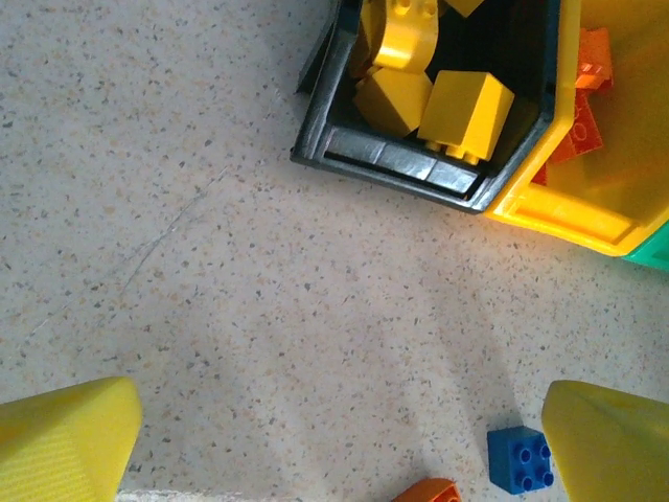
the yellow bin at 628,196 side relative to gripper (left/right) ... Right.
end effector approach distance the yellow brick at 391,98 ... 173 millimeters.
the blue lego observed depth ... 246 millimeters.
lateral and vertical gripper move to the blue lego ... Right 110 millimeters / down 150 millimeters.
TCP to the yellow bin at 628,196 along tool axis ... 200 millimeters.
L/R of the yellow brick at 391,98 w.r.t. gripper ... Right.
